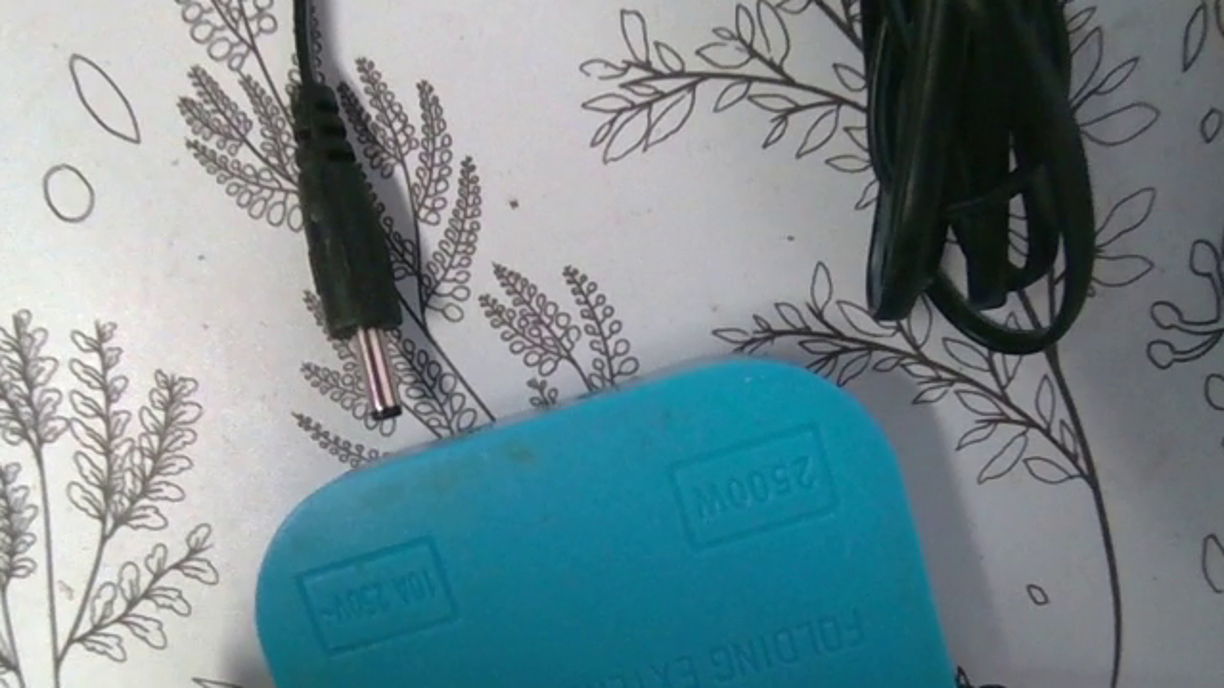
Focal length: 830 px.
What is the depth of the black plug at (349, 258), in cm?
8.7
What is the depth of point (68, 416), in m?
0.097
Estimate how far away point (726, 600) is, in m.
0.079
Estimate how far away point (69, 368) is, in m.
0.096
